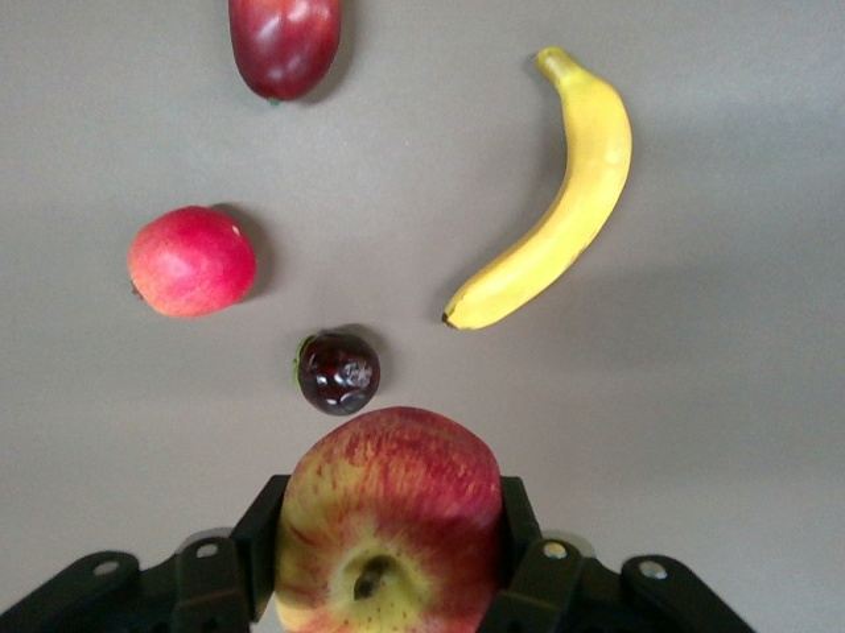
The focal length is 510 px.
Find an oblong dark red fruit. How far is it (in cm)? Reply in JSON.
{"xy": [284, 42], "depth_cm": 29.4}
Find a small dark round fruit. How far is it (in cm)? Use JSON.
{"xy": [338, 372], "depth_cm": 35.8}
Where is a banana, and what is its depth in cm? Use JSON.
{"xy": [560, 198], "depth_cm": 32.7}
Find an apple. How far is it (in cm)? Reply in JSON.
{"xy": [390, 508], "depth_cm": 12.2}
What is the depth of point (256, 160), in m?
0.365
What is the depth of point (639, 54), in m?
0.324
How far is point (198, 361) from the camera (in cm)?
41.9
